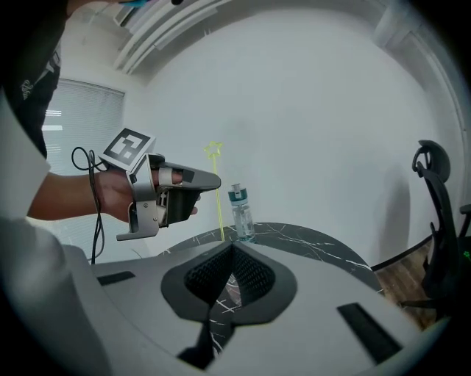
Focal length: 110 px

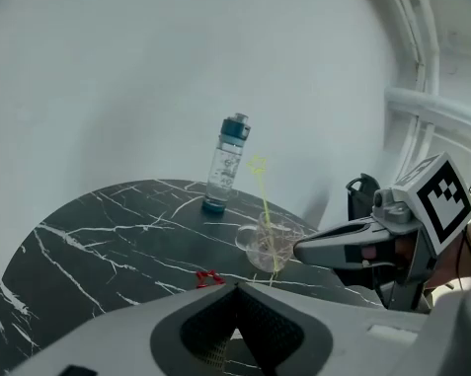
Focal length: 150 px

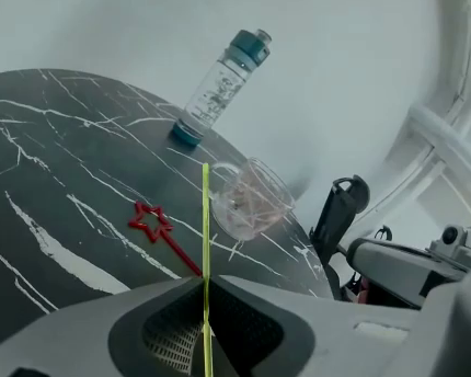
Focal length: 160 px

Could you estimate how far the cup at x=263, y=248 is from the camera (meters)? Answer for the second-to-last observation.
0.246 m.

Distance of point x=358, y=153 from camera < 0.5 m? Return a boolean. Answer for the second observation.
False

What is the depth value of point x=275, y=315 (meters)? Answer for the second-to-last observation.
0.057 m.

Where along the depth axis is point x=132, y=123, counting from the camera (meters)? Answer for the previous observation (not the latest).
0.490 m.

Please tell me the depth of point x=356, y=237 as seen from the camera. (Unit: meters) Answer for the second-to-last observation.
0.118 m.

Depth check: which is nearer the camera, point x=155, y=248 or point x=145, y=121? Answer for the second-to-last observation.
Point x=155, y=248.

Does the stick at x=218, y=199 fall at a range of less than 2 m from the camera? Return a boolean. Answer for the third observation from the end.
True

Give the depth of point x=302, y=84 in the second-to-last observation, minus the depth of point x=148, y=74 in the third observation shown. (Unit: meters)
0.292 m.

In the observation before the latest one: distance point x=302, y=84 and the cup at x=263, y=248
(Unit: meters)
0.911 m.

